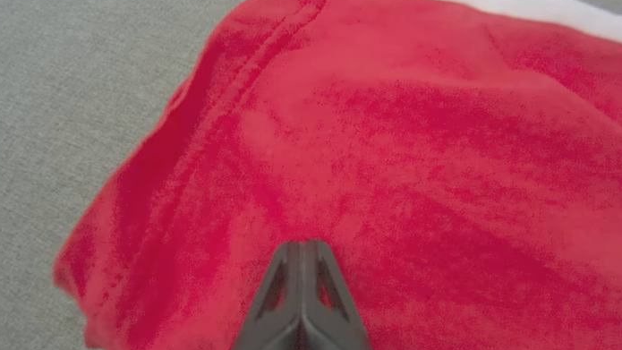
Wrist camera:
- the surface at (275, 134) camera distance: 12.6 centimetres
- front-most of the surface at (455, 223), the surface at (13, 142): the surface at (455, 223)
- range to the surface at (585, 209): 10.3 centimetres
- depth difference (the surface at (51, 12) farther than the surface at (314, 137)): 14.6 centimetres
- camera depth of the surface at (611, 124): 10.7 centimetres
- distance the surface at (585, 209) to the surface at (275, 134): 8.2 centimetres
